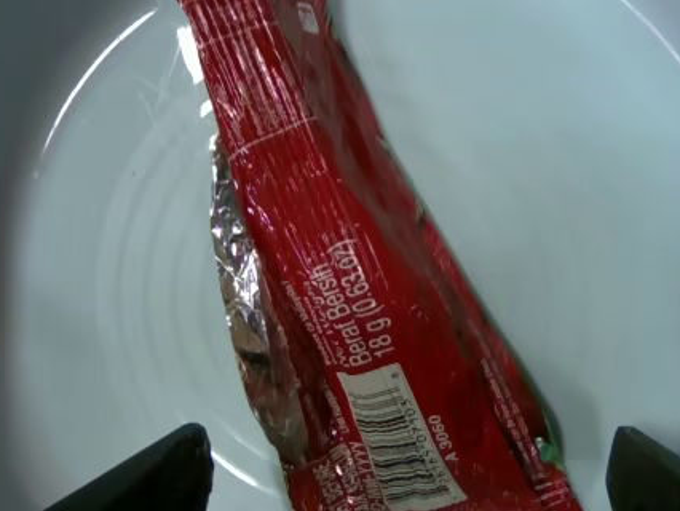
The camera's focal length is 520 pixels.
You point straight at the red wrapper after moving 3 millimeters to the right and 5 millimeters down.
